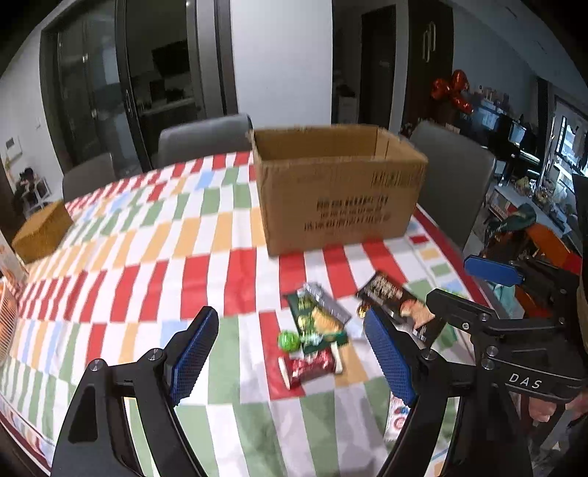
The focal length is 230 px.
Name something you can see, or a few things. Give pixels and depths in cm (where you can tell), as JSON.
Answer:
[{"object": "open box", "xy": [337, 190], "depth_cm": 26.4}, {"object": "tablecloth", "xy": [147, 257], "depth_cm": 34.3}, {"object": "green ball", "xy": [288, 341], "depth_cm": 22.0}, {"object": "green pack", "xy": [318, 324], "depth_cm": 24.6}, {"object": "wicker box", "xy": [42, 229]}, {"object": "dark pack", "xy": [396, 302], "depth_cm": 25.3}]

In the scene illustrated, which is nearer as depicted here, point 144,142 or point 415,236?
point 415,236

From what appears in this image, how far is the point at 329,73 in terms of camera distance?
3.514ft

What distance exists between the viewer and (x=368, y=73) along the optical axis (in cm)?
241.0

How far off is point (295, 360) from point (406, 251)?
0.816 feet

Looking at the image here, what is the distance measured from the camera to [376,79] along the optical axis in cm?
227.1

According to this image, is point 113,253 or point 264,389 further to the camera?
point 113,253

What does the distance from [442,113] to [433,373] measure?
2955 mm

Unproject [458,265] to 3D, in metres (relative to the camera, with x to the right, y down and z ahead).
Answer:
(0.284, 0.027, 0.306)

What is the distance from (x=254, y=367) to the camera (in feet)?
0.720

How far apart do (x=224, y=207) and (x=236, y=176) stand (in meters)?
0.139

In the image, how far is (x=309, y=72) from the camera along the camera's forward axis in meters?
1.056

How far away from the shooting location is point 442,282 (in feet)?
0.941

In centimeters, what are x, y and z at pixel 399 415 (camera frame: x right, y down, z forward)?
(10.7, 16.4, 15.9)

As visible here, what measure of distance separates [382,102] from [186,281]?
124.10 inches

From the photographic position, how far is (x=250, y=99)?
1133mm

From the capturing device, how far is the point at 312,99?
1.190 metres

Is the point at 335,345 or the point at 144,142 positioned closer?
the point at 335,345
